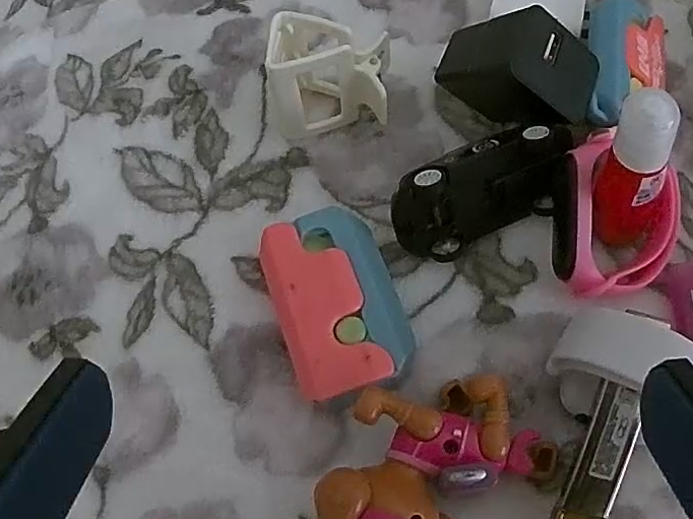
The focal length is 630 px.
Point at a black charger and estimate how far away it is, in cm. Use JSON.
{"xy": [516, 74], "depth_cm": 21.5}
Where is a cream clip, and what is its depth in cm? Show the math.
Position in the image: (321, 72)
Edge pixels: (268, 75), (380, 77)
Size in pixels = sqrt((380 - 268)^2 + (77 - 75)^2) = 112 px
Physical size: about 4.5 cm
Distance = focal length * physical size / size in pixels = 630 * 4.5 / 112 = 25.3 cm
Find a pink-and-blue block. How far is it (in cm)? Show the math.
Position in the image: (333, 306)
Edge pixels: (276, 321), (393, 282)
Size in pixels = sqrt((393 - 276)^2 + (321 - 282)^2) = 123 px
Physical size: about 4.4 cm
Distance = focal length * physical size / size in pixels = 630 * 4.4 / 123 = 22.5 cm
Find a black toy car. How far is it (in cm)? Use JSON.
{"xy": [479, 189], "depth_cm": 22.6}
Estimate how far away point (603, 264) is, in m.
0.228
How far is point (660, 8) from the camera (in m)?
0.292
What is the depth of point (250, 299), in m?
0.241
